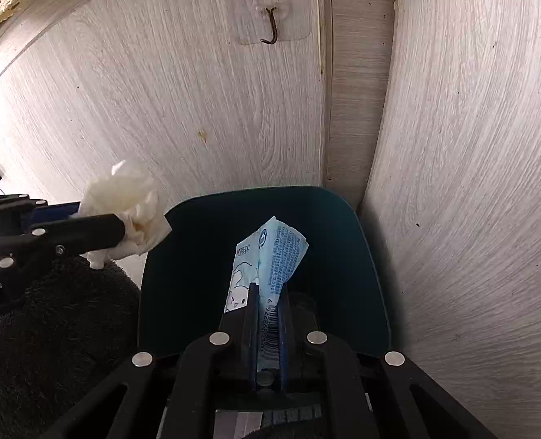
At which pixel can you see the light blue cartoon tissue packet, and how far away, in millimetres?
(268, 259), 113mm
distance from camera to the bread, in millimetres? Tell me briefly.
The camera can't see the bread from here.
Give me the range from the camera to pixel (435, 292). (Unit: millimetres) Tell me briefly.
The camera depth at pixel (435, 292) is 143mm.
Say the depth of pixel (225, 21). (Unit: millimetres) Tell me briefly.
The camera sees pixel (225, 21) at a depth of 135mm.
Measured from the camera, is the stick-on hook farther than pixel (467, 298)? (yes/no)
Yes.
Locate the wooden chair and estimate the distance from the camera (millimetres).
I don't see any wooden chair in this image.
